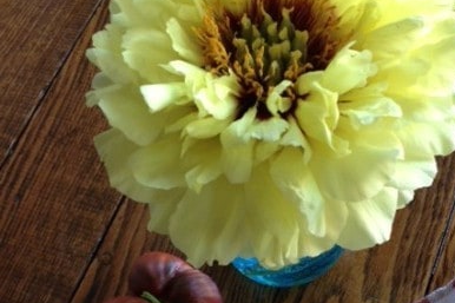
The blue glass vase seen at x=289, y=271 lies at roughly 761 mm from the camera.
